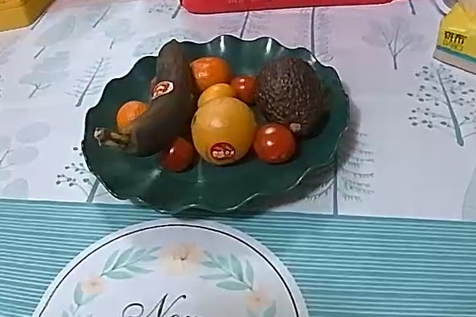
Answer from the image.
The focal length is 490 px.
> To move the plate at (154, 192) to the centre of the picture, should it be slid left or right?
right
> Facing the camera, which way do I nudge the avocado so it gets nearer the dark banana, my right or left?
right
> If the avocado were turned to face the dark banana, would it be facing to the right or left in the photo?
left
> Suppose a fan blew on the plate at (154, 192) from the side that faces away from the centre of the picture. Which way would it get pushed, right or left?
right
